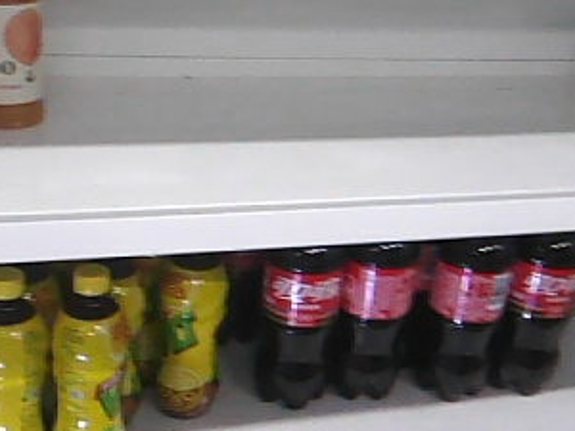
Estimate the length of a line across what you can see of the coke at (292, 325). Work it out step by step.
Real size: about 6.3 cm
Endpoints: (265, 322), (328, 329)
Size in the image = sqrt((328 - 265)^2 + (329 - 322)^2) = 63 px
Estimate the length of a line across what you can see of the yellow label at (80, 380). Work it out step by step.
Real size: about 5.2 cm
Endpoints: (57, 380), (120, 381)
Size in the image = sqrt((120 - 57)^2 + (381 - 380)^2) = 63 px
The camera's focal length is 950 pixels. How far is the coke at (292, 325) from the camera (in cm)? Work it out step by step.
Depth = focal length * real size / size in the image = 950 * 6.3 / 63 = 95.0 cm
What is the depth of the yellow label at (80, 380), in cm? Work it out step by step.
Depth = focal length * real size / size in the image = 950 * 5.2 / 63 = 78.4 cm
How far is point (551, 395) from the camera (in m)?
1.05
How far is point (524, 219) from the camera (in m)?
0.78
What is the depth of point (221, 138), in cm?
83.0
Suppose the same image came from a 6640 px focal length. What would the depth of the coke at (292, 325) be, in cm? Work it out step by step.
Depth = focal length * real size / size in the image = 6640 * 6.3 / 63 = 664.0 cm
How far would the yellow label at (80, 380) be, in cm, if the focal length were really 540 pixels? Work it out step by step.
Depth = focal length * real size / size in the image = 540 * 5.2 / 63 = 44.6 cm
